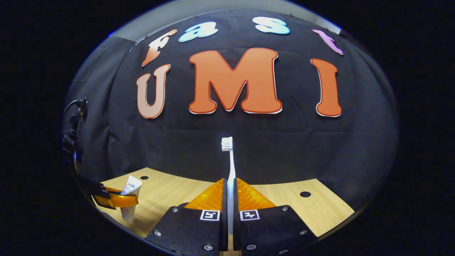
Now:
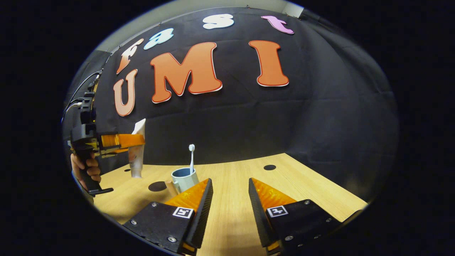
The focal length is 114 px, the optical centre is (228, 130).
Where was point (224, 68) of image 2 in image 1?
[286, 87]
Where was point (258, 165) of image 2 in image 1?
[294, 191]
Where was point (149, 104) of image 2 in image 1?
[184, 112]
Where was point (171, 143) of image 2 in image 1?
[207, 161]
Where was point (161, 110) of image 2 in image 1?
[199, 123]
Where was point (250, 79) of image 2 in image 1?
[309, 106]
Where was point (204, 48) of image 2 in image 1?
[264, 56]
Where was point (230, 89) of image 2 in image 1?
[286, 113]
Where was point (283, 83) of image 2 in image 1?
[337, 113]
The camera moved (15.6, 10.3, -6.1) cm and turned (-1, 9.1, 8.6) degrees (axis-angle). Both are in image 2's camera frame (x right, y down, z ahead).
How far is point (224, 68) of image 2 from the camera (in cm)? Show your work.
Same point in image 1: (286, 87)
Lens distortion: too large to triangulate
Depth: about 47.4 cm
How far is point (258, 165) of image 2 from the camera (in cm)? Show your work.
Same point in image 1: (294, 191)
Lens distortion: too large to triangulate
Depth: about 52.4 cm
